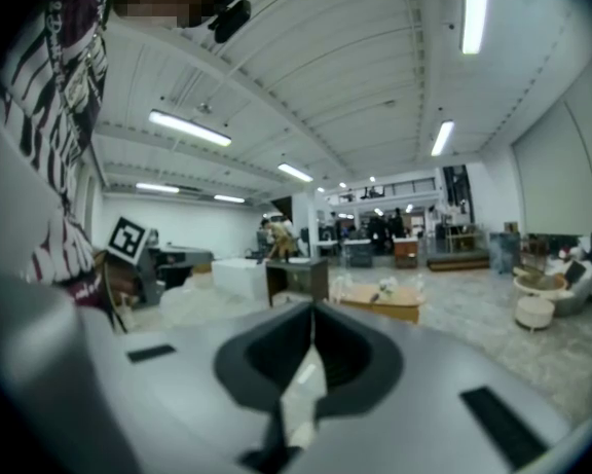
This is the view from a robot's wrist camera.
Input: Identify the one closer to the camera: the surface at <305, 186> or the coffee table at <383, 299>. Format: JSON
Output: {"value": "coffee table at <383, 299>"}
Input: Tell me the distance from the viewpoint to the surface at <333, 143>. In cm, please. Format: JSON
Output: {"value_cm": 273.7}
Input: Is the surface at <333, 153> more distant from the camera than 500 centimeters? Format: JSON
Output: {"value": false}
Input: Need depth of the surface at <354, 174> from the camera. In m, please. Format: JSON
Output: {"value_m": 4.262}
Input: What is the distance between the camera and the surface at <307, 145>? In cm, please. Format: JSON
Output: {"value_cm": 283.7}
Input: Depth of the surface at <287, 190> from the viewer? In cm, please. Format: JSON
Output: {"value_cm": 575.4}
